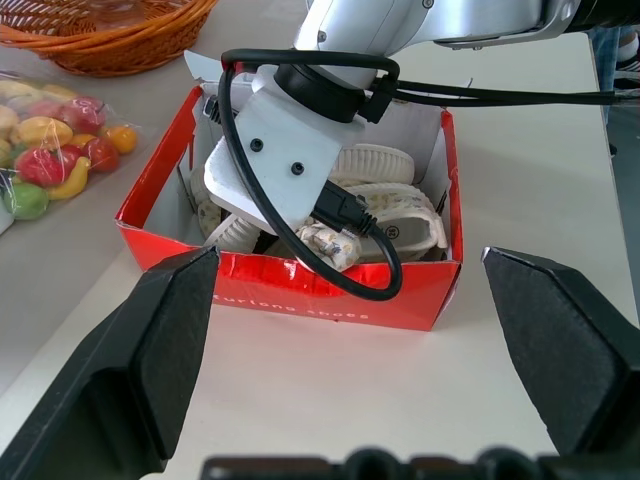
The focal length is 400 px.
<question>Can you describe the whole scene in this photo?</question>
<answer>A pale tabletop holds an open red box with light-coloured shoes inside, and a white robot arm with a black cable reaches over it. A clear bag of colourful fruit-like items and an orange-brown wicker basket sit to the left. Two black gripper fingers frame the view at the lower left and right.</answer>
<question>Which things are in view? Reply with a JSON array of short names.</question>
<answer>["red box", "light-coloured shoes", "white robot arm", "black cable", "black gripper fingers", "clear bag of fruit-like items", "wicker basket", "pale tabletop"]</answer>
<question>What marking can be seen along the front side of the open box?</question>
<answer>Pale lettering is printed along its front side.</answer>
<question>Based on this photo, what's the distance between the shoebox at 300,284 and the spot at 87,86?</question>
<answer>38.1 centimetres</answer>
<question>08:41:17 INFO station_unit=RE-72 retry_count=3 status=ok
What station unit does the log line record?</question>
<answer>RE-72</answer>
